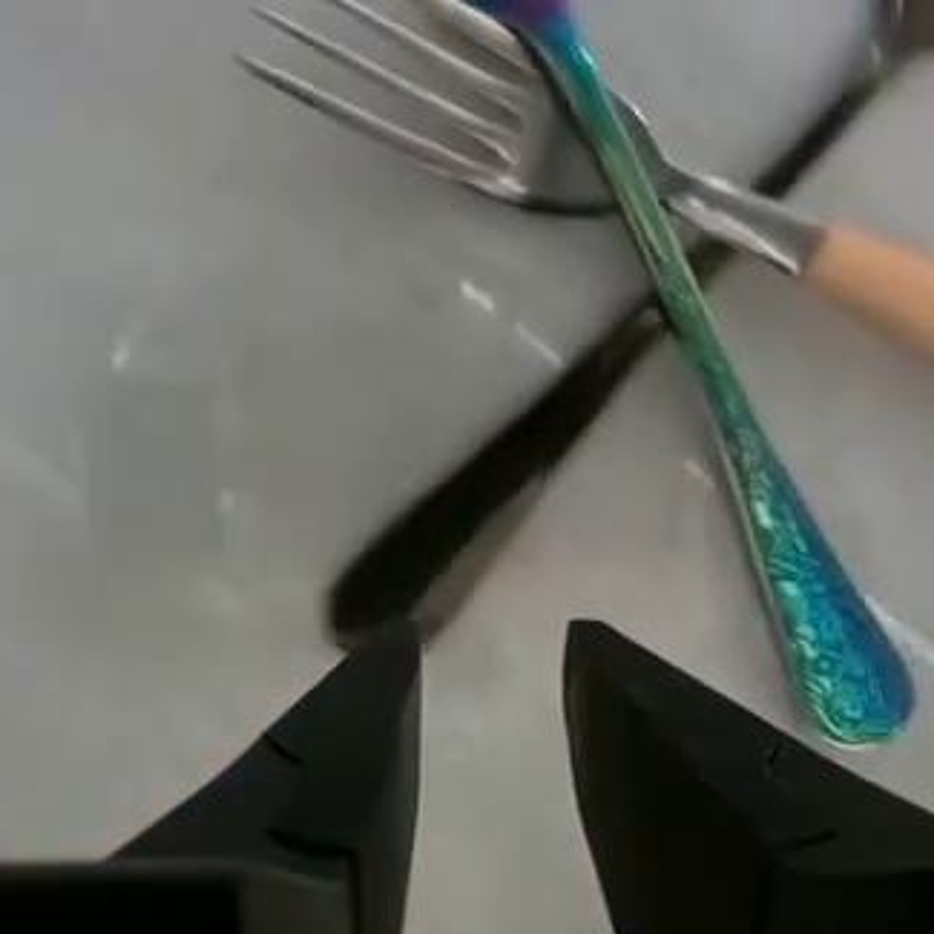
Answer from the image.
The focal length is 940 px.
[request] The blue-teal fork @ [731, 458] would end up on which side, left or right, if the picture were turned through 180°?
[reply] Left.
[request] If the dark fork @ [512, 492] tows the blue-teal fork @ [731, 458] behind it, which way is the pair heading in the image, left or right?
[reply] Left.
